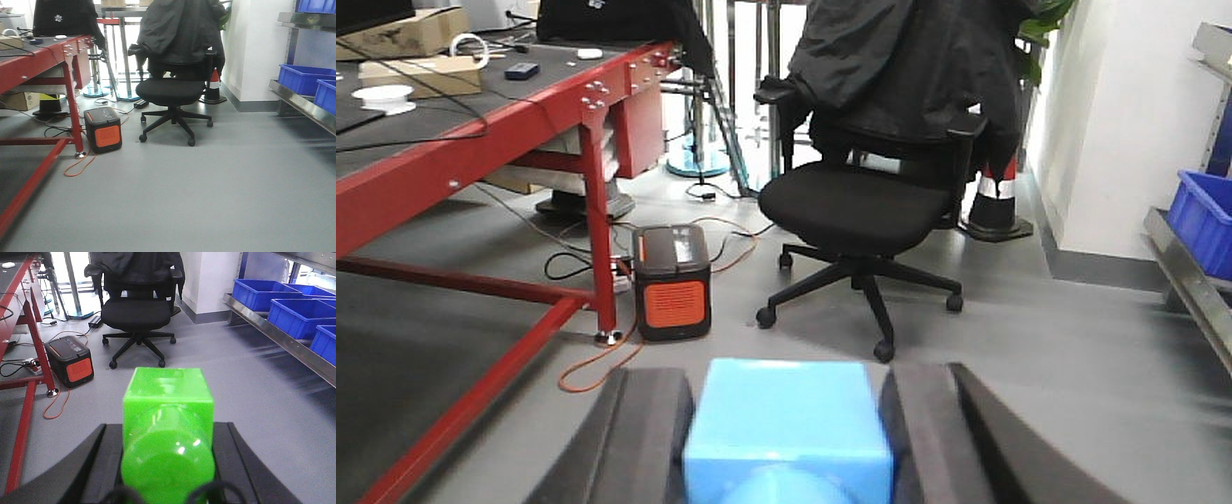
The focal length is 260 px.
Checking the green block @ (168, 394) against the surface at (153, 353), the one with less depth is the green block @ (168, 394).
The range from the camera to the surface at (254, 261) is 2.37 meters.
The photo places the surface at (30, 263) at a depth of 1.57 meters.
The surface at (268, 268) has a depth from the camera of 2.48 meters.
